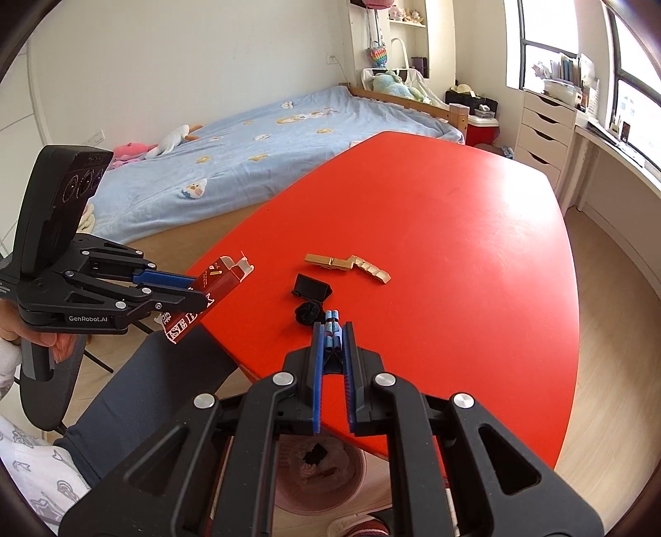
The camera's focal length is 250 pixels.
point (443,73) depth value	152.1 centimeters.
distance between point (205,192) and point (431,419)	76.9 centimeters.
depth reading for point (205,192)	66.3 centimeters.
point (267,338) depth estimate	25.5 centimeters.
